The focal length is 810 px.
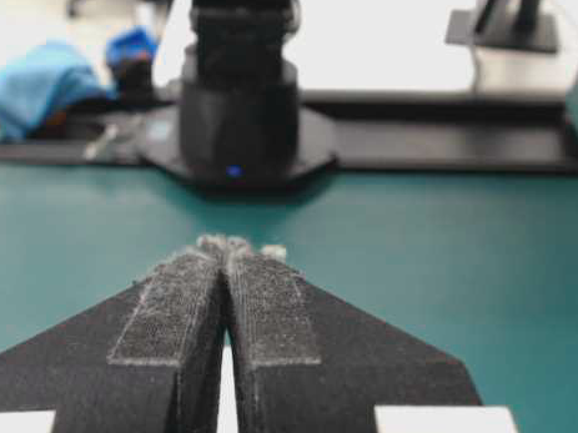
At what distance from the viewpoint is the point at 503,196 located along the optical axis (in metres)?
0.808

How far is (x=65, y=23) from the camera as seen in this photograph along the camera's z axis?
3.278 m

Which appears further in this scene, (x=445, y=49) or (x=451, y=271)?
(x=445, y=49)

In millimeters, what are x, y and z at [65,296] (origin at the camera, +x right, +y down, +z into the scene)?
(-172, 62, 617)

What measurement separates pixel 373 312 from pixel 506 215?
21.5 cm

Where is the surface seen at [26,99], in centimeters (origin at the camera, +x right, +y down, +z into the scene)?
(-27.3, -12.3, 83.5)

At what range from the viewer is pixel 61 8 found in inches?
136.10

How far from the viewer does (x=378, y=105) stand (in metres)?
0.974

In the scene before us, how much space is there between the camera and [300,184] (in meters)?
0.803

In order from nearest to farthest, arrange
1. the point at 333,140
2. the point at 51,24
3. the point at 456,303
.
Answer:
the point at 456,303 → the point at 333,140 → the point at 51,24

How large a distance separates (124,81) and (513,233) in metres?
0.478

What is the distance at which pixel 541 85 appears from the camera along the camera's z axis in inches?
43.29

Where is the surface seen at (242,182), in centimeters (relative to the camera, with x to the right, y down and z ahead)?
(-4.3, -3.2, 75.9)

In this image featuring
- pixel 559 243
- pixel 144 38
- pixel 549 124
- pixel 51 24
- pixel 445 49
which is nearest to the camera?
pixel 559 243

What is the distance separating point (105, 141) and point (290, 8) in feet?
0.781

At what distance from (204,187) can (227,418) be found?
1.059 ft

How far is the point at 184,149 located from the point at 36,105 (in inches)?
6.82

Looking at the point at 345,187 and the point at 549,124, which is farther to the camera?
the point at 549,124

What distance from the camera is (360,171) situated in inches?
32.78

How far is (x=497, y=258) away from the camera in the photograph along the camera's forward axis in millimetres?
709

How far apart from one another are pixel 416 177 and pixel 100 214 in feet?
1.045

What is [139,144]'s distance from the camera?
2.669ft

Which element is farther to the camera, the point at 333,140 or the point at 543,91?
the point at 543,91
